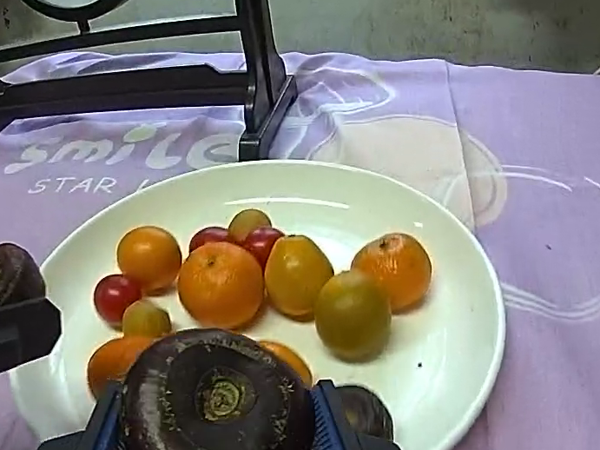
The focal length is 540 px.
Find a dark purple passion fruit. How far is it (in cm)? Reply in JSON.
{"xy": [215, 413], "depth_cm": 10.6}
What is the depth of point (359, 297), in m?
0.246
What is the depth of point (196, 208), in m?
0.361
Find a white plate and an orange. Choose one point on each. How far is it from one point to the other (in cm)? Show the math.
White plate: at (437, 367), depth ≈ 24.4 cm
Orange: at (220, 276), depth ≈ 27.0 cm
Difference across the image ≈ 11.5 cm
Depth difference = 27.0 − 24.4 = 2.6 cm
Straight-line distance = √(difference across the image² + depth difference²) = √(11.5² + 2.6²) = 11.8 cm
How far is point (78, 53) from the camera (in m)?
0.704
